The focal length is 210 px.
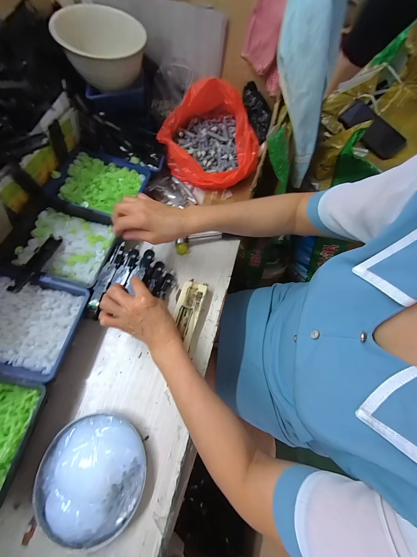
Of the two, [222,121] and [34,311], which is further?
[222,121]

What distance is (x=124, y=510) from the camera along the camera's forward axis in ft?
0.93

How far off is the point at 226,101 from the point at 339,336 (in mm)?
555

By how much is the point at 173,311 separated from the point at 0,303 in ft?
0.89

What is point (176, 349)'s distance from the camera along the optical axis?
304 mm

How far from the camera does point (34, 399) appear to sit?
0.29m

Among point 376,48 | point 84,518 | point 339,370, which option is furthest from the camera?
point 376,48

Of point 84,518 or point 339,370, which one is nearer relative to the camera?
point 339,370

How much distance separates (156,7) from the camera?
0.43m

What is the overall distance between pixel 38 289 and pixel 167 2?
60.1 centimetres

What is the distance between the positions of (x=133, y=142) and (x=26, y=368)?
1.658 feet

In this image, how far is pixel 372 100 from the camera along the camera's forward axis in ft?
1.85

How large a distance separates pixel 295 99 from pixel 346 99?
326mm

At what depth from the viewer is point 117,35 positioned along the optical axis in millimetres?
439

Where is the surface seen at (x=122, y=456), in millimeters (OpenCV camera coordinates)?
(-120, 248, 292)

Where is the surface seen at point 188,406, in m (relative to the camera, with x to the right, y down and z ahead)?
(-0.027, 0.165, 0.272)

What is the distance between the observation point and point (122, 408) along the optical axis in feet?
1.09

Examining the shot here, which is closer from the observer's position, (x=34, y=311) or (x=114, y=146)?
(x=34, y=311)

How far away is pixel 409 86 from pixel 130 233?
78.2 cm

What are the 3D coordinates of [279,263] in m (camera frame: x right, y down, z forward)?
(0.318, -0.065, 0.949)

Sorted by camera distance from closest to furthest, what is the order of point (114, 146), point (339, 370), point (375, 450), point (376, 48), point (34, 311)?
point (375, 450)
point (339, 370)
point (34, 311)
point (114, 146)
point (376, 48)

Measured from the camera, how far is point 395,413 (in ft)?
0.53

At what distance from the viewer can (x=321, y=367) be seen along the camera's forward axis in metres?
0.25
